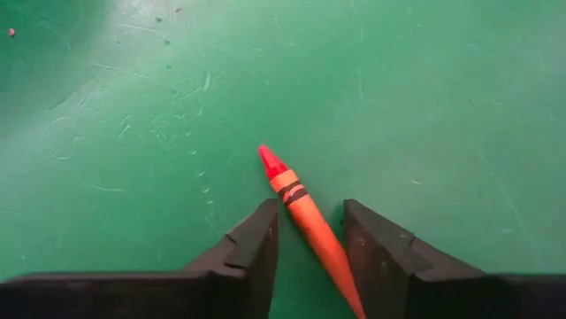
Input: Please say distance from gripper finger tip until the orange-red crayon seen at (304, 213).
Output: Around 0.7 cm to the orange-red crayon seen at (304, 213).
